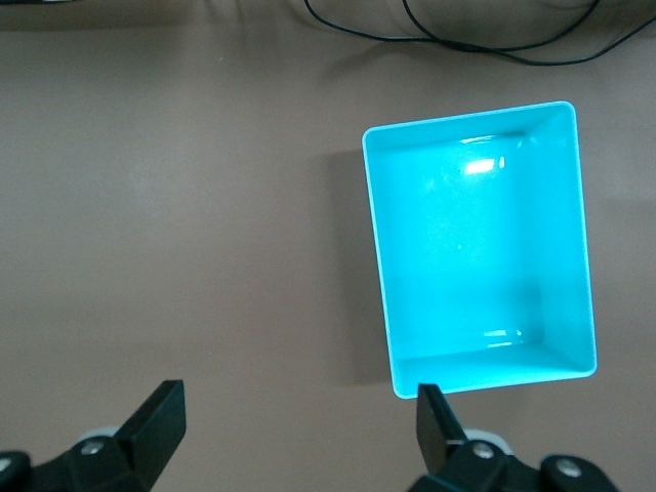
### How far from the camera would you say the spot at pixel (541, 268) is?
54.0 cm

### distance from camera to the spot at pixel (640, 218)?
54.7 cm

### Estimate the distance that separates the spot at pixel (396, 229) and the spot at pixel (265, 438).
36.2 cm

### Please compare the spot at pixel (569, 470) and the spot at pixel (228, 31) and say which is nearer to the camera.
the spot at pixel (569, 470)

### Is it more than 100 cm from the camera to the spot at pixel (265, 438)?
no

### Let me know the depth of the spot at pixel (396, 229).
55.8 cm

